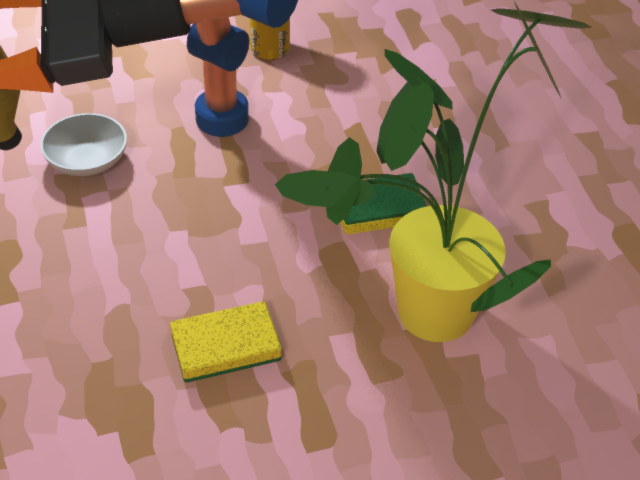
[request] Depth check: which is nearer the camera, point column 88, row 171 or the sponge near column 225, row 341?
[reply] the sponge near column 225, row 341
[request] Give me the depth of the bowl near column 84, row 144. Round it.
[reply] ~142 centimeters
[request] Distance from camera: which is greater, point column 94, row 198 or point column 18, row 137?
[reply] point column 94, row 198
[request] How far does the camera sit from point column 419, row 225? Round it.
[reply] ~118 centimeters
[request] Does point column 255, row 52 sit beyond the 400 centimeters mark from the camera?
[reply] no
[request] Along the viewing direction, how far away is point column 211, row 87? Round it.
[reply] ~140 centimeters
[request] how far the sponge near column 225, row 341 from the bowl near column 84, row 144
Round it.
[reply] ~41 centimeters
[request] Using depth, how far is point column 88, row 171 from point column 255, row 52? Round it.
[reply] ~35 centimeters
